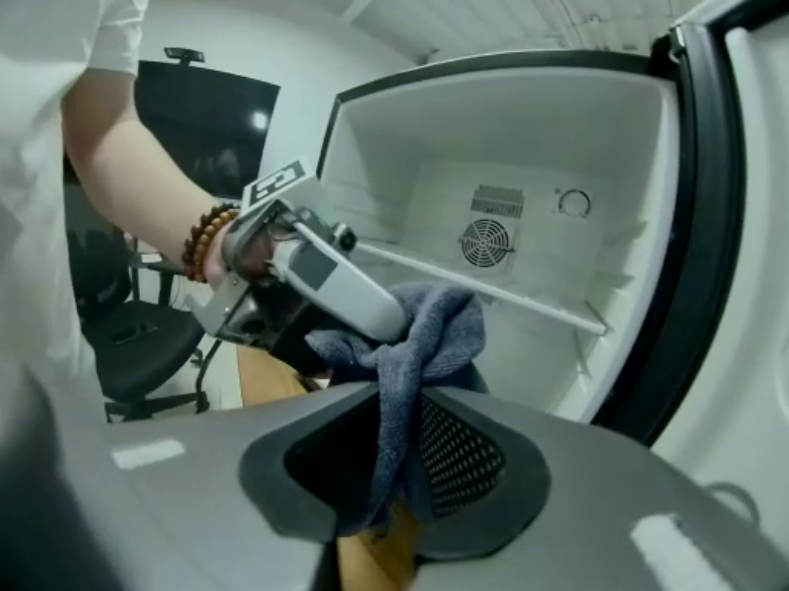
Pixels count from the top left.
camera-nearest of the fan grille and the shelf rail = shelf rail
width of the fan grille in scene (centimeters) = 8.2
